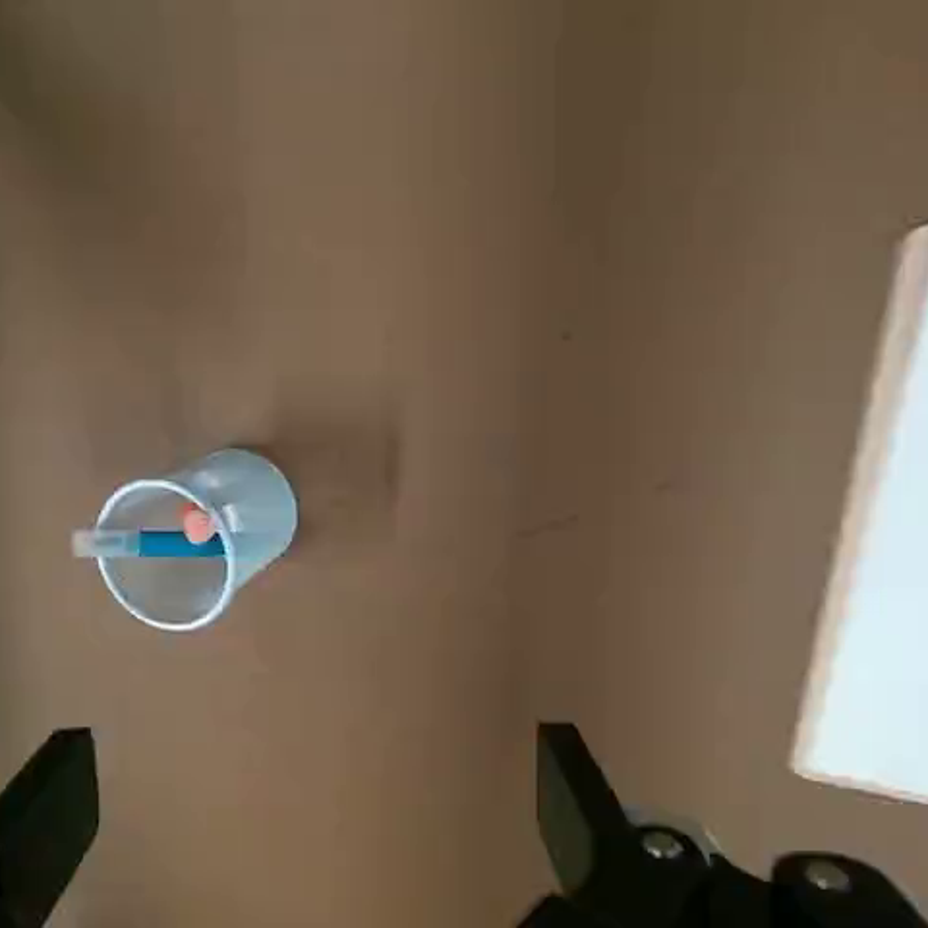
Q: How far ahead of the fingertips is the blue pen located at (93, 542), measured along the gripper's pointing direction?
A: 27.2 centimetres or so.
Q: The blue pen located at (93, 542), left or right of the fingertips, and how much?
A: 14.8 centimetres to the left, more or less.
